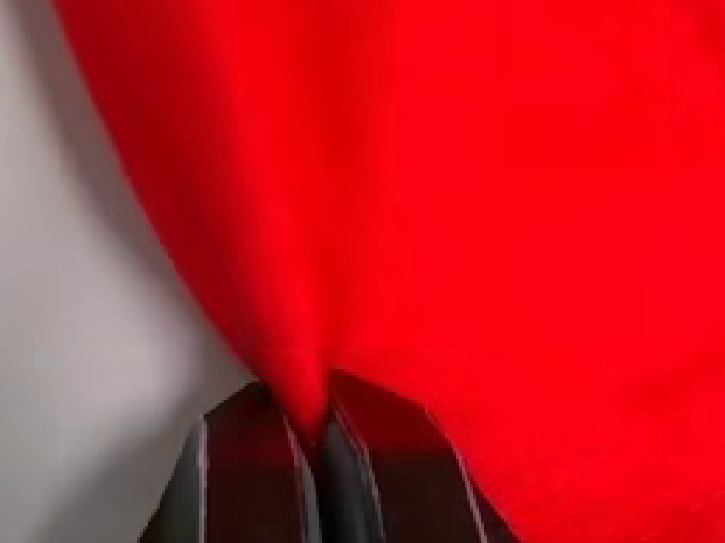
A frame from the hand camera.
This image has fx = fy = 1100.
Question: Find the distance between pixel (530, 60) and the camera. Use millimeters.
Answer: 111 mm.

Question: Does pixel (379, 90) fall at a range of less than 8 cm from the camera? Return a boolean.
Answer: False

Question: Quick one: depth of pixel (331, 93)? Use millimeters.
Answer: 101 mm.

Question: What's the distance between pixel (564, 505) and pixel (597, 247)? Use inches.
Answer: 1.0 in.

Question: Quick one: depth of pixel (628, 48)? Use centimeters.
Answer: 11.5 cm.

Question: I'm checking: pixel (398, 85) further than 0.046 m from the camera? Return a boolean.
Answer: True

